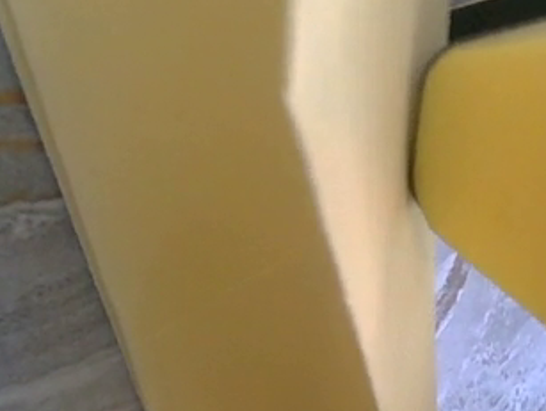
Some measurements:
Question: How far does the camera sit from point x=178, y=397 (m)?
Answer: It's 0.073 m away.

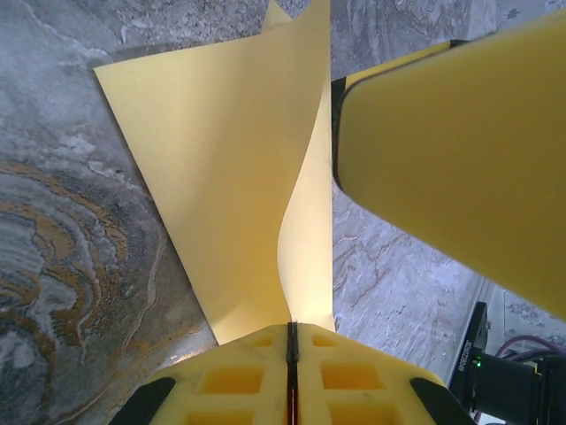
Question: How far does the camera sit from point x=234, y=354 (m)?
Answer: It's 0.071 m away.

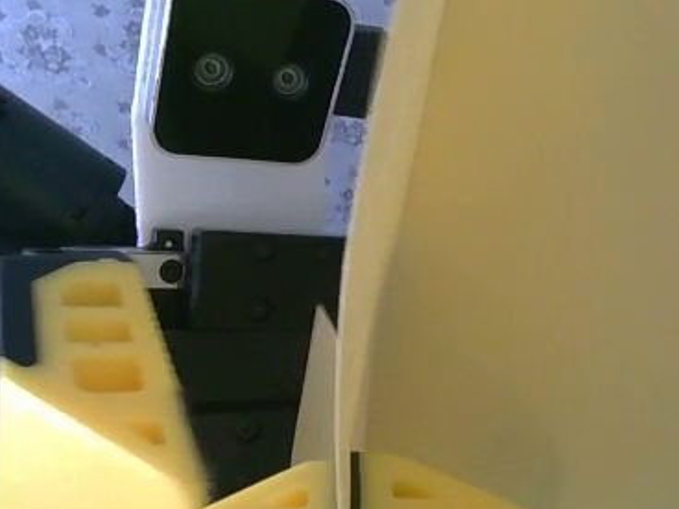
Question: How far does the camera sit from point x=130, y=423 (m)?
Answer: It's 0.107 m away.

